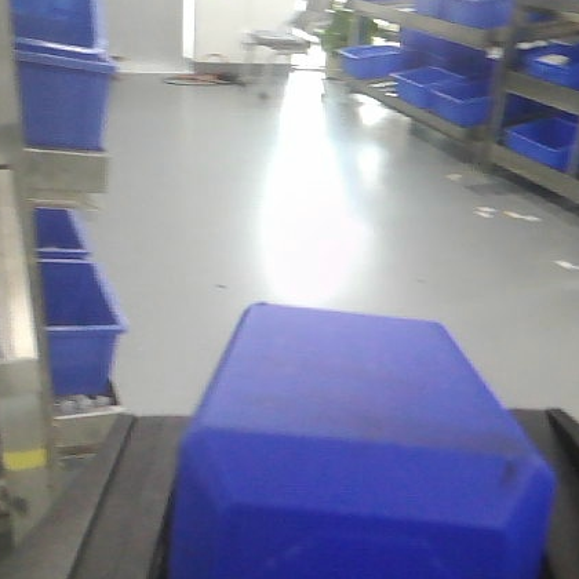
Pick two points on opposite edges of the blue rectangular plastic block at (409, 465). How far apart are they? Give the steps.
Real size ≈ 4.1 cm
Endpoints: (178, 465), (546, 465)
Apparent size = 546 − 178 = 368 px
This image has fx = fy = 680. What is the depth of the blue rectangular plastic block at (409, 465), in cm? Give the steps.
Distance from the camera = focal length × real size ÷ apparent size = 680 × 4.1 ÷ 368 = 7.6 cm
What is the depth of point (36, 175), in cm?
102.0
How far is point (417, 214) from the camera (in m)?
3.531
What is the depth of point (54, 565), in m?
0.074
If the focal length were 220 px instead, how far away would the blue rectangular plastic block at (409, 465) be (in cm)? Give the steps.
Distance from the camera = focal length × real size ÷ apparent size = 220 × 4.1 ÷ 368 = 2.5 cm
